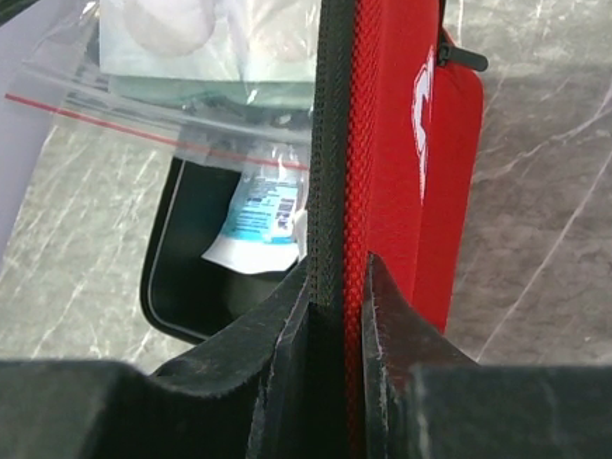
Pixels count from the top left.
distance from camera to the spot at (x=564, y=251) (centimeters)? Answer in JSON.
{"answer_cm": 34.6}
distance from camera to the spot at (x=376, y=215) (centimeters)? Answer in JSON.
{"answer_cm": 12.0}
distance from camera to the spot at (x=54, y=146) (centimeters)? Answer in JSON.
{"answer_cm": 76.1}
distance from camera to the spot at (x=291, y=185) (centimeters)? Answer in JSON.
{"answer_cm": 45.9}
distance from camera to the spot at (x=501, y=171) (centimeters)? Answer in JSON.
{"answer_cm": 38.4}
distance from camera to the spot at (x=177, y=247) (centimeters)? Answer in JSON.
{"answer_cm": 46.5}
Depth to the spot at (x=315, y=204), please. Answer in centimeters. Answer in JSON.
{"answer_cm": 11.6}
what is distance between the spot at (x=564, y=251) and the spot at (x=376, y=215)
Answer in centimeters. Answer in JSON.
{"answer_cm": 27.4}
